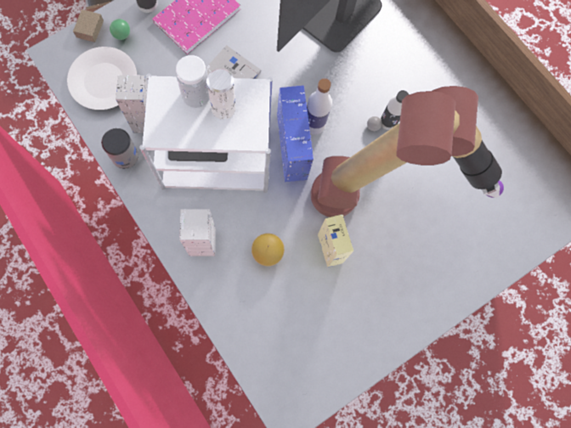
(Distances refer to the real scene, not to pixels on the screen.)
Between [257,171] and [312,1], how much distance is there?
1.458 ft

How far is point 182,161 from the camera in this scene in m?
1.336

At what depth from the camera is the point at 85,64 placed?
154.5 cm

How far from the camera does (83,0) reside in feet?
8.503

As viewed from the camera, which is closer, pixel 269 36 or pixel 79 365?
pixel 269 36

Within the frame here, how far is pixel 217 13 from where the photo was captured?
159.7cm

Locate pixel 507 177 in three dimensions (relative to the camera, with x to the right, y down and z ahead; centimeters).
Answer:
(59.2, -9.9, 153.4)

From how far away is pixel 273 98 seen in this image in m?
1.559

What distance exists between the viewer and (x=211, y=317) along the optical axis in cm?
139.6

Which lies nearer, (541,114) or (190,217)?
(190,217)

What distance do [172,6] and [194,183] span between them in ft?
1.777

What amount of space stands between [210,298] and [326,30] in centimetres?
82.5

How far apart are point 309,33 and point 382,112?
31.3cm

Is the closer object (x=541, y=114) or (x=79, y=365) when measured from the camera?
(x=541, y=114)

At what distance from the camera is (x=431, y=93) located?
100.6cm

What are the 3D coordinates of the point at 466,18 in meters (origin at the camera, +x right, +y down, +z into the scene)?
(0.503, -0.547, 1.598)

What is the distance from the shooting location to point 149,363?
1.748 meters
